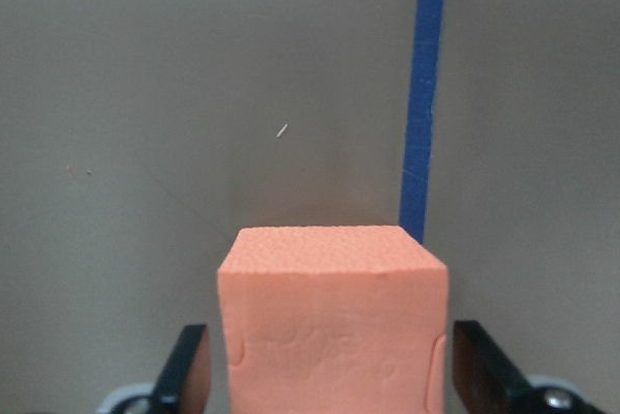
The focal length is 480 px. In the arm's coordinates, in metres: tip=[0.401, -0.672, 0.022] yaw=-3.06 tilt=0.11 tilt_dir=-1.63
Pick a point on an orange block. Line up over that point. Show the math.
Orange block: at (333, 310)
Going straight down, the gripper lands at: (328, 340)
Error right in the image ≈ -0.001 m
Error up in the image ≈ 0.021 m
Image right, in the arm's axes = (cos(yaw), sin(yaw)) = (cos(-3.06), sin(-3.06)) = (-0.997, -0.082)
Image up, in the arm's axes = (-sin(yaw), cos(yaw)) = (0.082, -0.997)
Move = error right × image right + error up × image up = -0.001 × (-0.997, -0.082) + 0.021 × (0.082, -0.997) = (0.003, -0.021) m
New position = tip + move = (0.401, -0.672) + (0.003, -0.021) = (0.404, -0.693) m
Length of the move = √(0.003² + (-0.021)²) = 0.021 m
Lined up already (within 0.02 m)? 0.021 ≥ 0.02, so no
